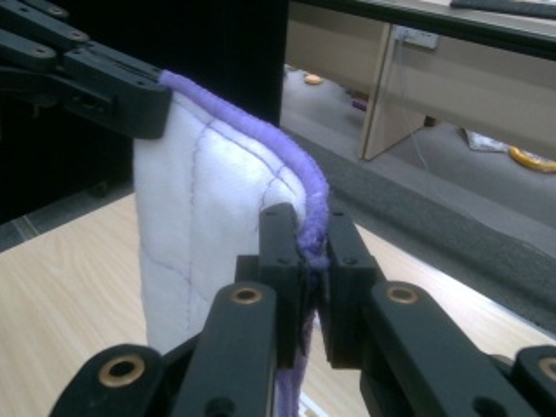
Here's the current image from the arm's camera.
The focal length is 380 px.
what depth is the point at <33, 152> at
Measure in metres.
1.22
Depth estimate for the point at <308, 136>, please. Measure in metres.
2.02
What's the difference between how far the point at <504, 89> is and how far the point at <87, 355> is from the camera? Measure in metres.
0.94
